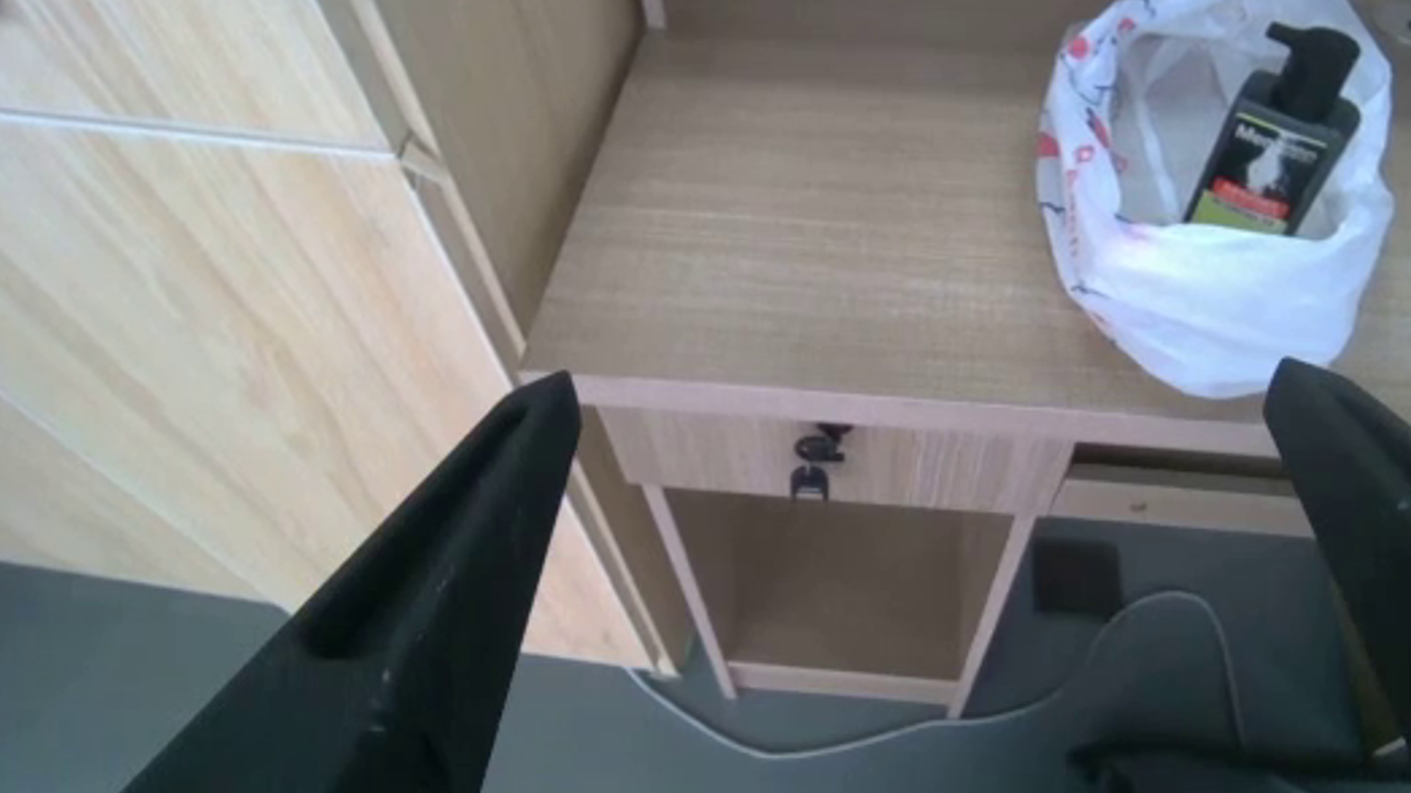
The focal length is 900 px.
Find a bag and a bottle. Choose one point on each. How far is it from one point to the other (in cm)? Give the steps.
Bag: at (1218, 300), depth: about 43.4 cm
Bottle: at (1288, 125), depth: about 46.8 cm
Offset across the image: about 11.1 cm
Depth offset = 46.8 - 43.4 = 3.4 cm
Straight-line distance = sqrt(offset across the image^2 + depth offset^2) = sqrt(11.1^2 + 3.4^2) = 11.6 cm
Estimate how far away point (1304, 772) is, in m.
1.049
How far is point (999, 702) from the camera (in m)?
1.100
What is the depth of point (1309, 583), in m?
1.190
